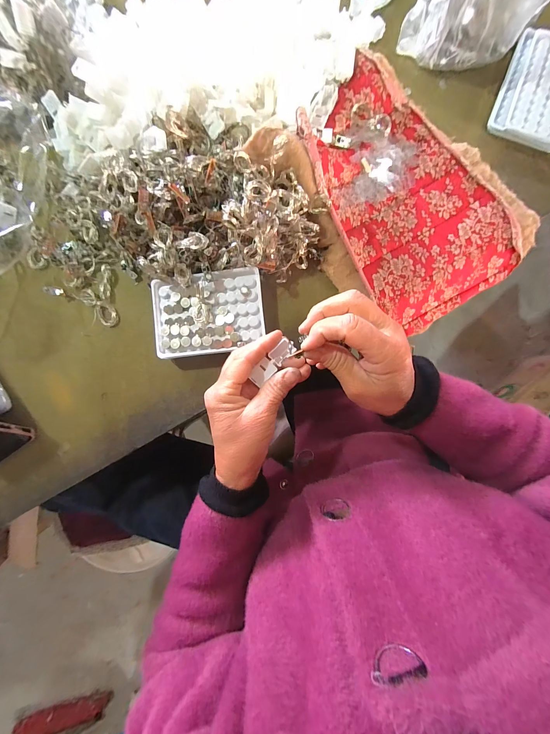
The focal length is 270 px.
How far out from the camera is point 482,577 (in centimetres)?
18.1

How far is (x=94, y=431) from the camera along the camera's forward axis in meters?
0.342

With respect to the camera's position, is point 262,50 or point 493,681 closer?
point 493,681

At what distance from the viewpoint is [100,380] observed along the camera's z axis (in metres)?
0.345

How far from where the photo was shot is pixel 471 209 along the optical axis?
0.332m

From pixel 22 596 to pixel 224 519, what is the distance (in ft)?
4.679

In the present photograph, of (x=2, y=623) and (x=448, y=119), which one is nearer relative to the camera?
(x=448, y=119)

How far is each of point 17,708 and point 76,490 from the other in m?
1.355

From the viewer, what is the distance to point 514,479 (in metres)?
0.264

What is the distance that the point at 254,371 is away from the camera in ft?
0.898

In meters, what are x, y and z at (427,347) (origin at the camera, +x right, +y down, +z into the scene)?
(0.629, -0.083, 1.116)

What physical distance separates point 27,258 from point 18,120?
6.47 inches

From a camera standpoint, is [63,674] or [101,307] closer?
[101,307]

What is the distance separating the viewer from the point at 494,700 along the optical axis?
126mm

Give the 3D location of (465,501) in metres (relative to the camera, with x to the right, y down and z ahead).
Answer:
(0.166, 0.117, 0.239)

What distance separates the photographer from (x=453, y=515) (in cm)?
22.8

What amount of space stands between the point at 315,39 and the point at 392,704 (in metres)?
0.600

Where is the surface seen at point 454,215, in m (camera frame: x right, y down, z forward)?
(0.223, -0.190, 0.333)

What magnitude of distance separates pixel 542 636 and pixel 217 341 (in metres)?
0.308

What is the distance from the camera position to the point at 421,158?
33.2 centimetres

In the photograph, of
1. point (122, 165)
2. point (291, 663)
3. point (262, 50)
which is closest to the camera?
point (291, 663)

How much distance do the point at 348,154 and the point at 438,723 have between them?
1.543 ft

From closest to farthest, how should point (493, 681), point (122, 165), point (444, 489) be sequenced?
point (493, 681) < point (444, 489) < point (122, 165)
